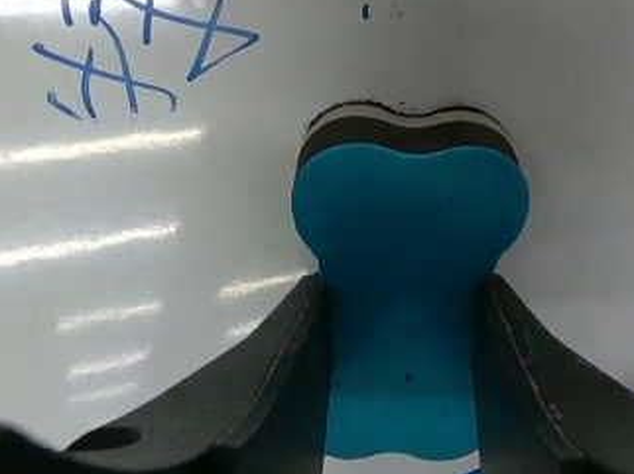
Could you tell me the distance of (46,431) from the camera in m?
0.20

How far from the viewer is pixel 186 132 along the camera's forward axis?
0.504 feet

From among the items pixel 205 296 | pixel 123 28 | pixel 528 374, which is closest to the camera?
pixel 528 374

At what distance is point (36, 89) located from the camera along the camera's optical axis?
14.7cm

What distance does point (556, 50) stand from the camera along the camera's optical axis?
0.14 m

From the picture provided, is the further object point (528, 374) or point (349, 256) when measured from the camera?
point (349, 256)

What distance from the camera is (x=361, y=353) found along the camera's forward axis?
10.4 cm

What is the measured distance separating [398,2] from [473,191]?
0.04 metres

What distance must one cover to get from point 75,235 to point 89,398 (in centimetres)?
4.7

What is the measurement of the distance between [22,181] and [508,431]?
0.385 ft

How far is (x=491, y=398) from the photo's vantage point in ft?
0.29

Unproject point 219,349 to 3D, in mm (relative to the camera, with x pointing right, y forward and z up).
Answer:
(-22, 185, -26)

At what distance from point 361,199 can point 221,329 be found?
0.06 meters

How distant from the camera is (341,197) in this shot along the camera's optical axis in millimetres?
138

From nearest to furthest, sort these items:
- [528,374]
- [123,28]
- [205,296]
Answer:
[528,374], [123,28], [205,296]

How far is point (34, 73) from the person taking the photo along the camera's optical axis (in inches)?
5.70

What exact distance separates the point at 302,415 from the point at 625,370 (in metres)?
0.14

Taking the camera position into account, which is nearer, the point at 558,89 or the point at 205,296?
the point at 558,89

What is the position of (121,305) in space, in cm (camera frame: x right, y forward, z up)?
(-4.3, 17.7, -1.5)

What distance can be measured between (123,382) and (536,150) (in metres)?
0.11

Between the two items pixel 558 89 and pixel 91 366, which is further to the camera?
pixel 91 366

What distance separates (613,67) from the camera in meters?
0.15

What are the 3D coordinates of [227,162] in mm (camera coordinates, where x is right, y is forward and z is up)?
(-18, 157, 15)
